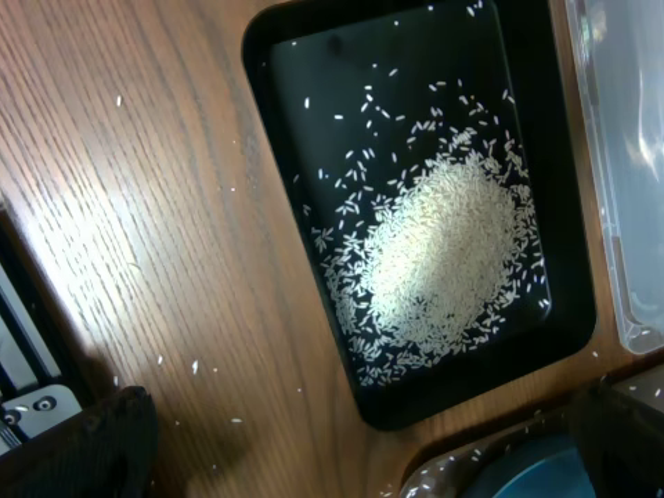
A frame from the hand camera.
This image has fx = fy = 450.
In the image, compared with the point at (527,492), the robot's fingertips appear higher.
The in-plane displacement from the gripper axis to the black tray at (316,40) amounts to 2.8 centimeters to the left and 6.7 centimeters up.
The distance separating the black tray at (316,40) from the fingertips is 24.7 centimeters.
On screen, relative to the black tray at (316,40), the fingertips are lower.
